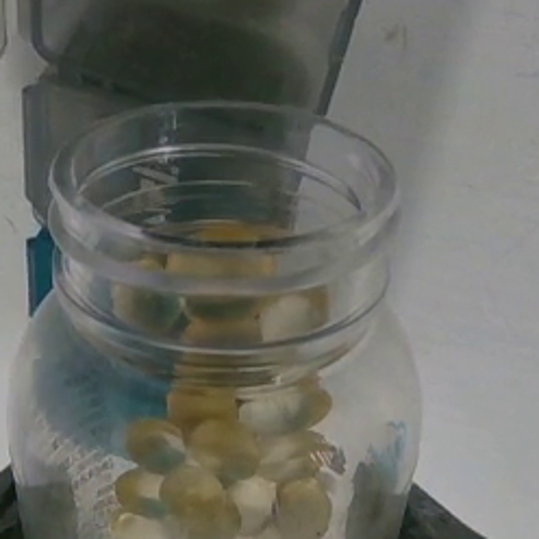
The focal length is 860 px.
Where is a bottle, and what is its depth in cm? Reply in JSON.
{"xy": [214, 411], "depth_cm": 9.0}
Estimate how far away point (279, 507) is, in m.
0.094
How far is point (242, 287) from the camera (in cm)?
8.5
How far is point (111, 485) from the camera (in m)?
0.094
